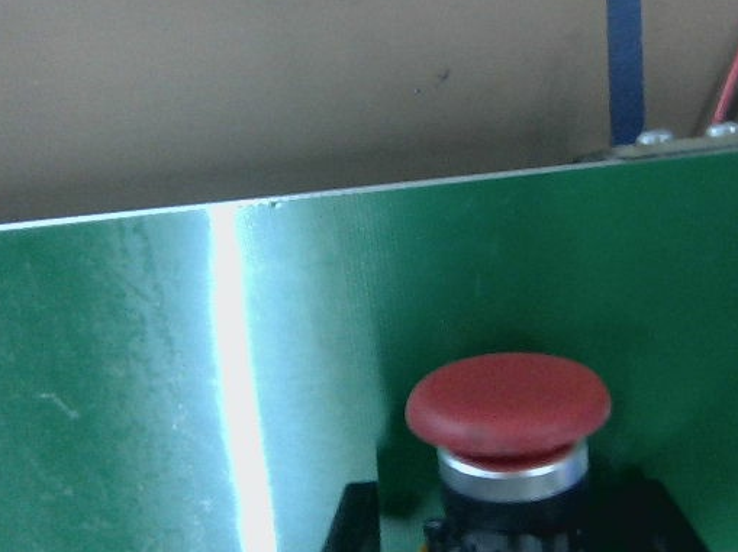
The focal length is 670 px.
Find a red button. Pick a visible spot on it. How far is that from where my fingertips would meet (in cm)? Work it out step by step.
Where the fingertips would meet: at (501, 516), depth ≈ 16.0 cm
Red button: at (502, 410), depth ≈ 13.0 cm
Forward = object depth − fingertip depth = 13.0 − 16.0 = -3.0 cm
Right of the fingertips ≈ -0.2 cm
Down from the fingertips ≈ -3.1 cm
Straight-line distance = √(forward² + right² + down²) = √((-3.0)² + (-0.2)² + (-3.1)²) = 4.3 cm
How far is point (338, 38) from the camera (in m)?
0.21
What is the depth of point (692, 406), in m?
0.15
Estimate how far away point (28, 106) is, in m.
0.23
